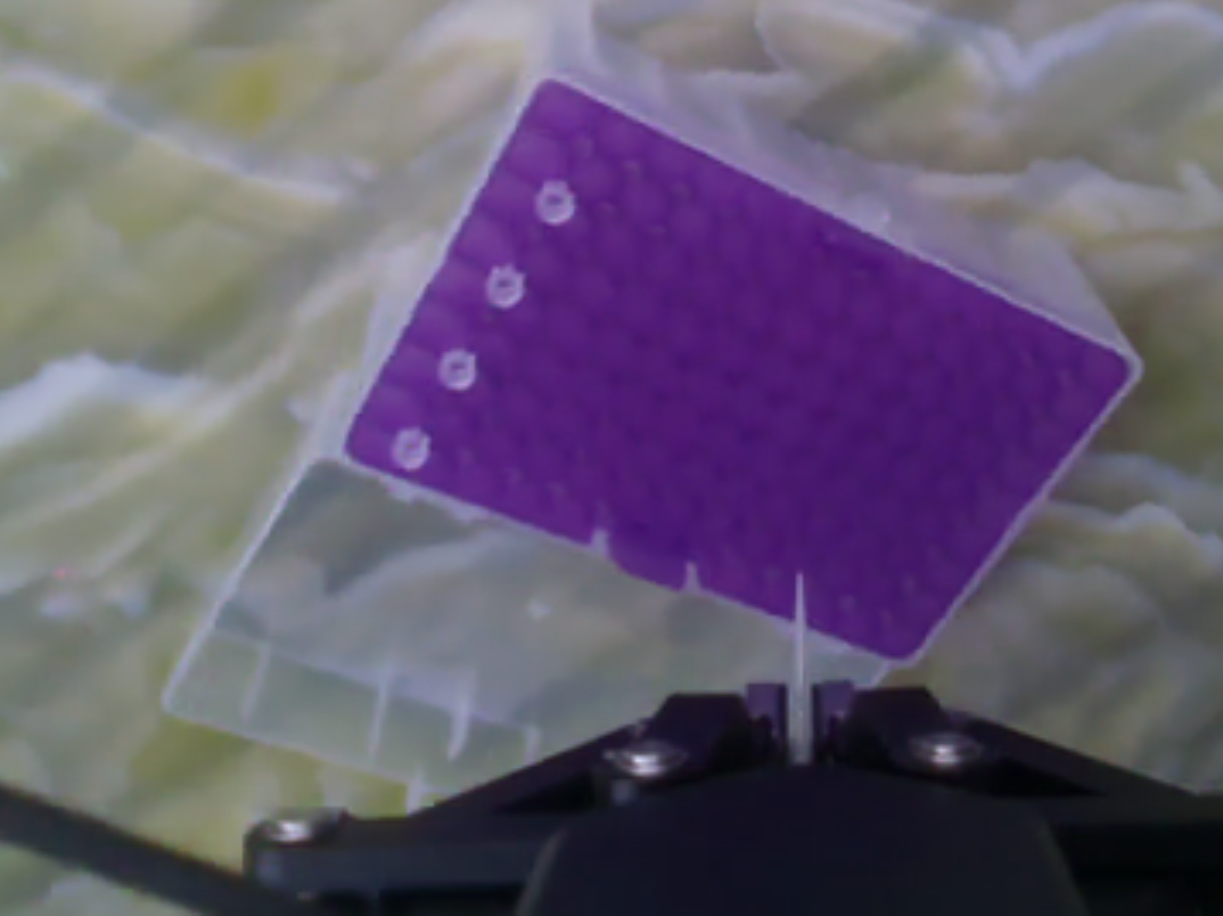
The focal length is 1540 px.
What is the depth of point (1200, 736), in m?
0.40
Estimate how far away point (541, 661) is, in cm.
35.0
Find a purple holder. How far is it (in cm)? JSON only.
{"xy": [705, 374], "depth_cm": 26.8}
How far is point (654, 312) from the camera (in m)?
0.26
